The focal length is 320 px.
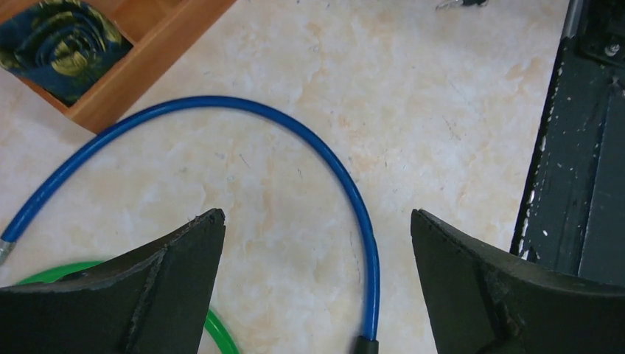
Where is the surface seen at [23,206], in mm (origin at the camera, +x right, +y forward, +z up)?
(-267, 286, -27)

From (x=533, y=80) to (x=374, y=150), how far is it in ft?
0.696

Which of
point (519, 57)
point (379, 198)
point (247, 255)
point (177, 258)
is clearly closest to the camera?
point (177, 258)

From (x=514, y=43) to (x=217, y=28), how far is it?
1.127ft

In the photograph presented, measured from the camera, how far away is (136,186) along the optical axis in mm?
306

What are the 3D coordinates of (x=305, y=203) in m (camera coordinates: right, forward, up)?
(-0.012, 0.317, -0.027)

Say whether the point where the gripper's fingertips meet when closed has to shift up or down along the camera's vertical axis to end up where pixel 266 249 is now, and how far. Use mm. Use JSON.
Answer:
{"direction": "down", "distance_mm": 50}

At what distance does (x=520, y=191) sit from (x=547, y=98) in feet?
0.389

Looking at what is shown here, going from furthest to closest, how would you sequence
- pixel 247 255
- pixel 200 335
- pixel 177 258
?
pixel 247 255 > pixel 200 335 > pixel 177 258

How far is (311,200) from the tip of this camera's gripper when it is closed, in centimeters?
16.9

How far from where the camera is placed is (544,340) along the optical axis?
0.061m

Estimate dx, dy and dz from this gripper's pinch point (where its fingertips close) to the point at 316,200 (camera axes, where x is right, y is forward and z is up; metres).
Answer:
(-0.001, 0.169, -0.005)

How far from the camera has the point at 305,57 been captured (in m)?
0.347

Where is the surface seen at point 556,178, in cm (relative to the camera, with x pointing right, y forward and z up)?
(26.0, 34.3, -0.2)

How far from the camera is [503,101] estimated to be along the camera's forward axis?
1.173 ft

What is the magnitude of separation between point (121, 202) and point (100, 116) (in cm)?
8.2

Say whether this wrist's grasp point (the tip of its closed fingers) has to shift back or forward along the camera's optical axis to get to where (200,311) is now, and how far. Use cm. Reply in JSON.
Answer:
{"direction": "back", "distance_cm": 3.0}

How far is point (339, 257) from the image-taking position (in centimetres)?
31.0

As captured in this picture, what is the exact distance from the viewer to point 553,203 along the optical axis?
1.105 feet

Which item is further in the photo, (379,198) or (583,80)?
(583,80)

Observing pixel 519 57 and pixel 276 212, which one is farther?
pixel 519 57

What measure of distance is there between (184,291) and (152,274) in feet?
0.075

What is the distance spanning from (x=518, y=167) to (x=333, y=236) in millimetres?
217

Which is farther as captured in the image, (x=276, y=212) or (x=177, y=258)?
(x=276, y=212)

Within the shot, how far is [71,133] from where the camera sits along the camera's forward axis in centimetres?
31.0

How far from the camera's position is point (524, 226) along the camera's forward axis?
0.331 meters

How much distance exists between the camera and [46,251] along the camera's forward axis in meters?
0.288
